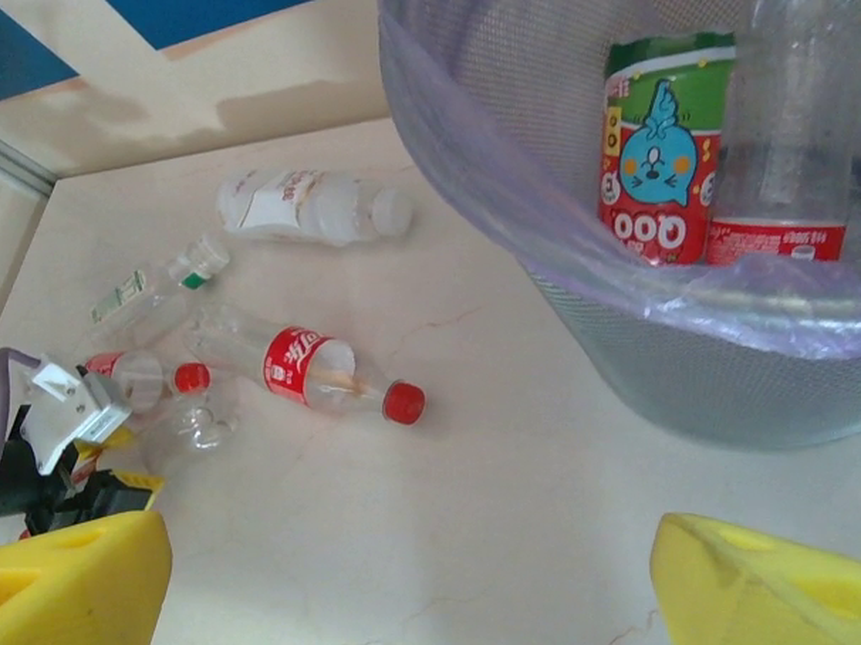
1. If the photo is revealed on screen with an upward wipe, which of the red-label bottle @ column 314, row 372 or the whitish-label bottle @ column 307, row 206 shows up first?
The red-label bottle.
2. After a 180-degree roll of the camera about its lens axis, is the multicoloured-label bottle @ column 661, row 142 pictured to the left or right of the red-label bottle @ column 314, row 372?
Left.
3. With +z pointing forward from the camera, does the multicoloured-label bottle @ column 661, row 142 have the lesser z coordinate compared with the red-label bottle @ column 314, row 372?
Yes.
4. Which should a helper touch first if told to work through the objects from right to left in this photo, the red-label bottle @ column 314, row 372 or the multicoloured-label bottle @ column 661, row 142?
The multicoloured-label bottle.
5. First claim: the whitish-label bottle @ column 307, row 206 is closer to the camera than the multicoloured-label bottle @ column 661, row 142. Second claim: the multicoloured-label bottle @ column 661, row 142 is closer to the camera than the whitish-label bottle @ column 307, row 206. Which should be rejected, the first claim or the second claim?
The first claim.
